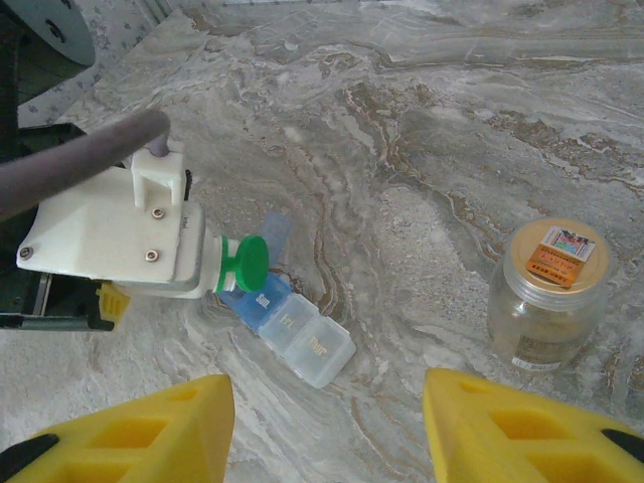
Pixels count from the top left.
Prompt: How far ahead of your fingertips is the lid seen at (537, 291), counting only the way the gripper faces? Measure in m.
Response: about 0.067 m

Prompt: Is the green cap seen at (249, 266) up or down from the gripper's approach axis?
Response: down

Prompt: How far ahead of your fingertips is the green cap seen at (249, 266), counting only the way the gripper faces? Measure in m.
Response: about 0.160 m

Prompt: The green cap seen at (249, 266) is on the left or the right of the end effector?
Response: left

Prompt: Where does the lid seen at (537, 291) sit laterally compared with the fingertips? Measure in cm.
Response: 8.7 cm right

